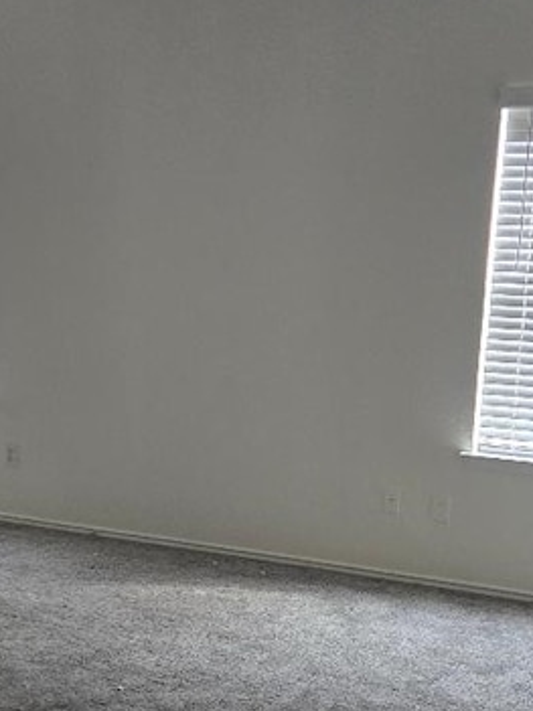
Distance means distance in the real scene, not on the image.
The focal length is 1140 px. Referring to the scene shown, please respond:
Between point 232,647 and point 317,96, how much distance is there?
2178 millimetres

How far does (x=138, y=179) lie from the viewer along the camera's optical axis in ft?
16.2

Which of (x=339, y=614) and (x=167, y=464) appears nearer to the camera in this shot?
(x=339, y=614)

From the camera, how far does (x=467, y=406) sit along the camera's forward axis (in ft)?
14.8

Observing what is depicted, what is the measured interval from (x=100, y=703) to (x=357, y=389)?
1.83m

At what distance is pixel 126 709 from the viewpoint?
3294 mm

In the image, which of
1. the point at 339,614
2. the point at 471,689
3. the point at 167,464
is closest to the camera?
the point at 471,689

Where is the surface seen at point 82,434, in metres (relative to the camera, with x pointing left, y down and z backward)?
(0.84, 0.36, -5.16)

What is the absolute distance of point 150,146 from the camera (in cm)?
491

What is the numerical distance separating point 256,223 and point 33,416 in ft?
4.61

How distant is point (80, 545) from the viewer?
4974mm

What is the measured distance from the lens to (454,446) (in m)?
4.54

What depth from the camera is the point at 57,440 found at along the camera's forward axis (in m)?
5.21

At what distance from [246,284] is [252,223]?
0.81ft

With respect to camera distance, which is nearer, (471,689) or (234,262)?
(471,689)

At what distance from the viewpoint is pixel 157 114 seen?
4891mm

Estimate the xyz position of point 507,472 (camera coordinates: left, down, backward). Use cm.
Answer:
(-94, 46, -446)

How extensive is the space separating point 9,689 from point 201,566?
1.45 metres

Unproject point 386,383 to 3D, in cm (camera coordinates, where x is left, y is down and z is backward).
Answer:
(-48, 12, -462)

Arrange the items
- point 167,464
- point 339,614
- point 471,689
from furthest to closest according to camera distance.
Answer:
point 167,464 > point 339,614 > point 471,689

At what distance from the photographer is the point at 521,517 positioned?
4.46 metres

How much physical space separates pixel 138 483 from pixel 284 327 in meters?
1.00

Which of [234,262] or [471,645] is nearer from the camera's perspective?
[471,645]
